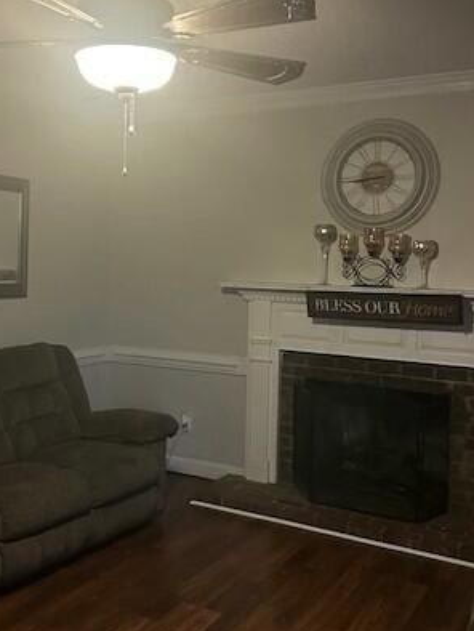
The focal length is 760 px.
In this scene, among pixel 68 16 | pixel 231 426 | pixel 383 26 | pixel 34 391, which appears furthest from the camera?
pixel 231 426

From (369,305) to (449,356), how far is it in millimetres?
524

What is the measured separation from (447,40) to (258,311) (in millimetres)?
2001

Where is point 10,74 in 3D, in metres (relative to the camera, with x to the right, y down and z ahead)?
(-1.32, -1.41, 4.33)

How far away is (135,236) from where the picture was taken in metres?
5.46

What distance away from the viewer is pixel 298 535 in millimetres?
4300

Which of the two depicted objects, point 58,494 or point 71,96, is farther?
point 71,96

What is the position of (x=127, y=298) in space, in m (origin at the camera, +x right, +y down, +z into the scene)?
(-0.80, -0.12, 5.54)

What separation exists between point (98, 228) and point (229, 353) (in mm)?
1334

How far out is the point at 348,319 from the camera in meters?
4.60

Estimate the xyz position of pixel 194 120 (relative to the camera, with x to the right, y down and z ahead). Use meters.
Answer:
(-0.29, -1.33, 5.16)

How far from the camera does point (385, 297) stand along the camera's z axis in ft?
14.5

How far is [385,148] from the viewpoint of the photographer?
4.56 meters

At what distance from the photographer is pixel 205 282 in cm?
522

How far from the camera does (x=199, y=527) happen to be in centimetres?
436

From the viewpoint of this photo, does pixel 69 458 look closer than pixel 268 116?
Yes

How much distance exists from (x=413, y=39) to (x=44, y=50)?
186 centimetres

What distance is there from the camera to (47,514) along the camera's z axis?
3.42m

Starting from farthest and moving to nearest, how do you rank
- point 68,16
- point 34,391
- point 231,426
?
point 231,426 > point 34,391 > point 68,16

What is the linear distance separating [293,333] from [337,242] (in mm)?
629

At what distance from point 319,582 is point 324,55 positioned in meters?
2.63

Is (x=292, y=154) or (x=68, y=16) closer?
(x=68, y=16)

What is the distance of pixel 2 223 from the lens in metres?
4.56
